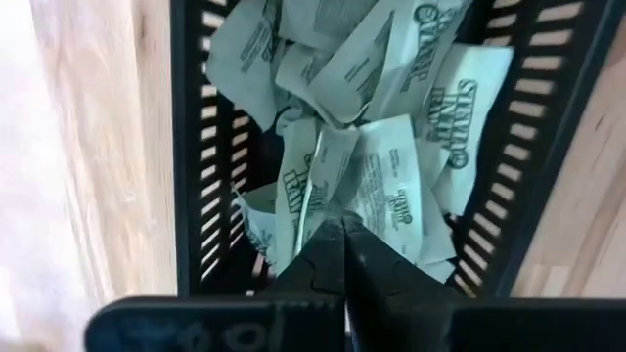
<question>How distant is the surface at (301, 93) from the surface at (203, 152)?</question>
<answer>1.6 in</answer>
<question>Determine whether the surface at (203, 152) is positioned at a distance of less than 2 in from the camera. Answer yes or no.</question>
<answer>No</answer>
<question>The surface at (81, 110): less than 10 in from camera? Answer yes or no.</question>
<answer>Yes</answer>
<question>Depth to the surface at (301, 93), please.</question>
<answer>4.5 in</answer>
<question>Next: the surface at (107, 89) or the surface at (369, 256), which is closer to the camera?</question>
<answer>The surface at (369, 256)</answer>
